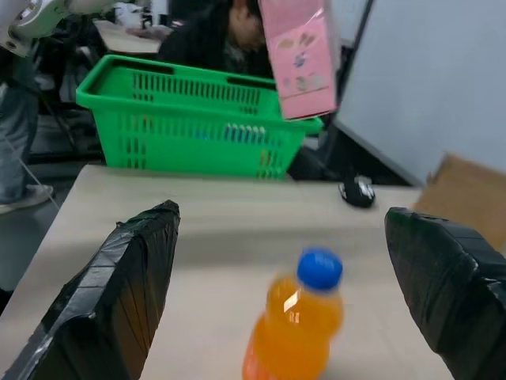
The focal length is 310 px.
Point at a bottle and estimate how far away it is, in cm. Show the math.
Location: (296, 324)
Endpoints: (266, 307), (335, 334)
Apparent span = sqrt((335 - 266)^2 + (334 - 307)^2) = 74 px
Real span ≈ 4.8 cm
Depth = focal length * real span / apparent span = 310 * 4.8 / 74 = 20.1 cm
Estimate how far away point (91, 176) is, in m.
0.50
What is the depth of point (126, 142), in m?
0.51
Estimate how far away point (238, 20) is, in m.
1.05
